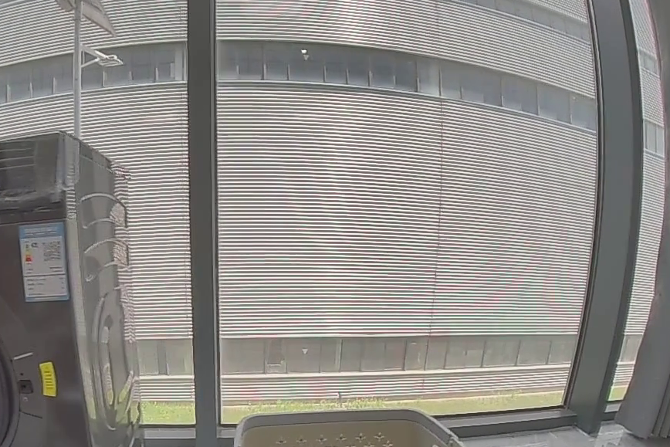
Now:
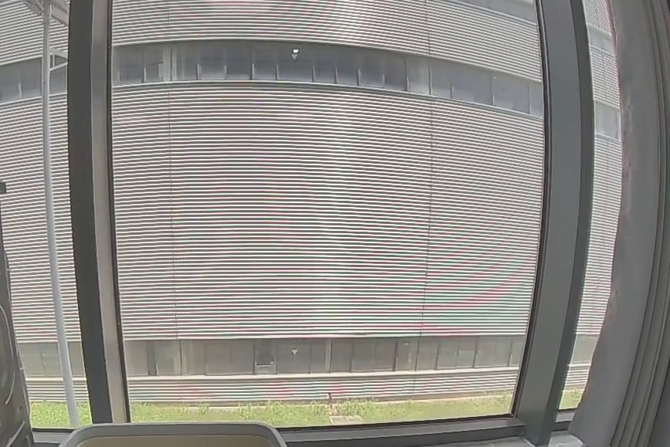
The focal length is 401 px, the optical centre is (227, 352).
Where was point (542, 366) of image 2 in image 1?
[594, 362]
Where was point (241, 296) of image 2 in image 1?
[340, 292]
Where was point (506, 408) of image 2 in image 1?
[559, 400]
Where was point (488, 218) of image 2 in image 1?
[552, 226]
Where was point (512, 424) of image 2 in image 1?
[565, 414]
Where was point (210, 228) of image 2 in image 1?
[314, 227]
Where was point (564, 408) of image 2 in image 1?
[612, 400]
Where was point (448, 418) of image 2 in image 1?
[510, 409]
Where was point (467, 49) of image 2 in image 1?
[536, 69]
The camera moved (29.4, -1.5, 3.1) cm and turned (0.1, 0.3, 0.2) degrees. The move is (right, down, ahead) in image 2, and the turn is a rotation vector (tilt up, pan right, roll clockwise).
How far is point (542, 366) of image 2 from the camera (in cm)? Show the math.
In image 1: (594, 362)
Lens distortion: too large to triangulate
Estimated depth ≈ 117.9 cm
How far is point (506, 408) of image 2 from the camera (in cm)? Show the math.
In image 1: (559, 400)
Lens distortion: too large to triangulate
Estimated depth ≈ 132.9 cm
